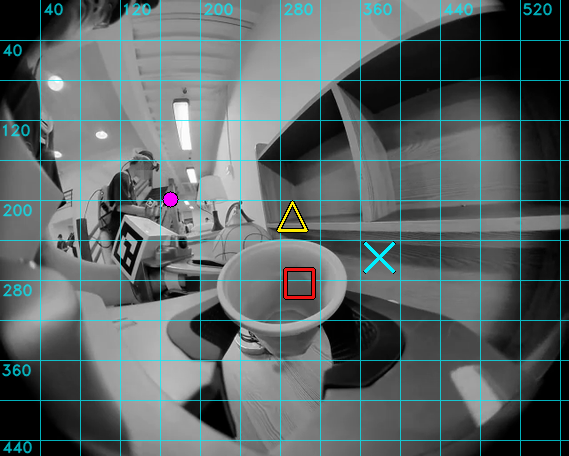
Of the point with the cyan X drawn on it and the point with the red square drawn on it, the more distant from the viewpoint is the point with the cyan X drawn on it.
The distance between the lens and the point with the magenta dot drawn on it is 283.1 centimeters.
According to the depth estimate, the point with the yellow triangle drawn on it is 46.3 centimeters from the camera.
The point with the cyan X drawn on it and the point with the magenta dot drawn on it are 415.7 centimeters apart.
